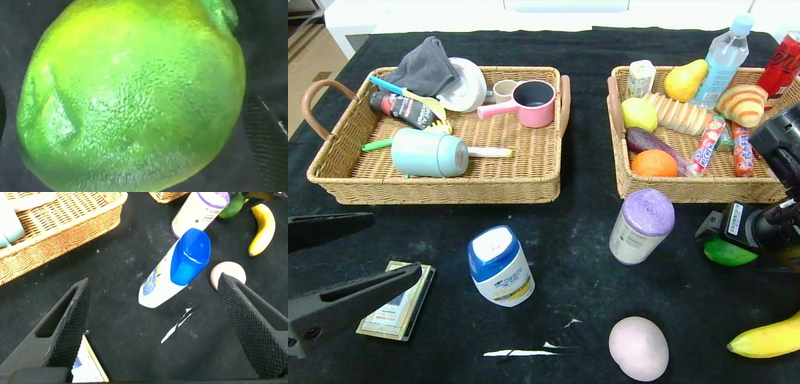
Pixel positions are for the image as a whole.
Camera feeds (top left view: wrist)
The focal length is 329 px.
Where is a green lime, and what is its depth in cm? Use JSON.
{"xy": [131, 85], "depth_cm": 7.6}
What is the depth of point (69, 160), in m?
0.088
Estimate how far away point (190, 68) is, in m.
0.075
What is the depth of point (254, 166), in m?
0.151
